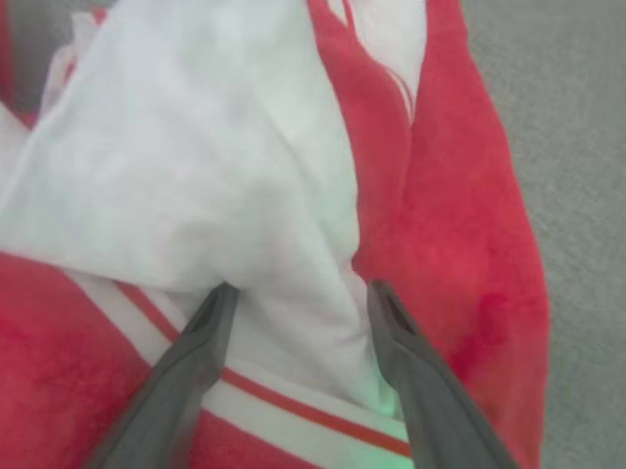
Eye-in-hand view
Question: In the actual world, the spot at pixel x=588, y=170 is how far from the spot at pixel x=615, y=238?
1) 2.6 inches 2) 5.4 inches 3) 11.1 inches 4) 1.3 inches
Answer: 4

Question: I want to know how far the spot at pixel x=585, y=189 is from the camera.
1) 12.6 inches 2) 5.8 inches 3) 1.2 inches 4) 2.7 inches
Answer: 2

Question: Distance from the spot at pixel x=521, y=46 to the spot at pixel x=586, y=209?
1) 4.9 inches 2) 3.3 inches
Answer: 2

